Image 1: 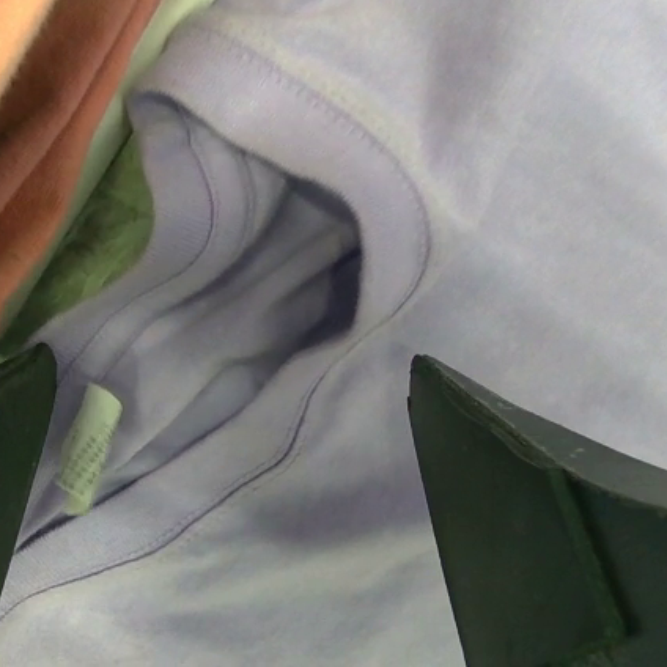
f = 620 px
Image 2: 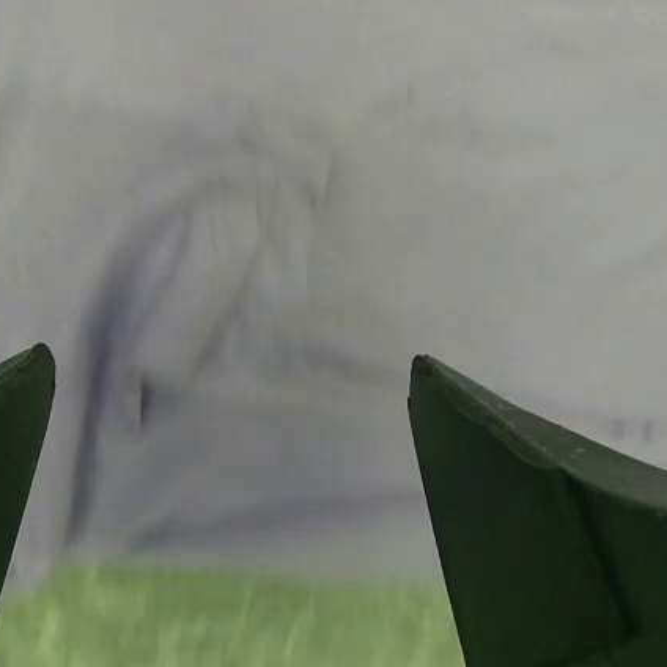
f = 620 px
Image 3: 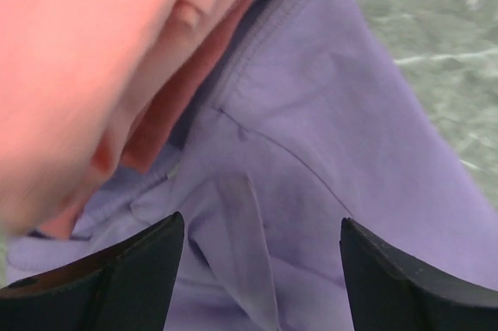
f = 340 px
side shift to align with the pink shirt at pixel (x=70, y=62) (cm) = left 3.5
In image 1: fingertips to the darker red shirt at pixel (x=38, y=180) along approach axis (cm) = 1.1
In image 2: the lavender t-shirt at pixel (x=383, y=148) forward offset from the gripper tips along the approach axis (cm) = 15.9
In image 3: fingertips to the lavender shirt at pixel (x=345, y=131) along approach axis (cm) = 8.3
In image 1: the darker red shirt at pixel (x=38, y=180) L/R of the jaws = left
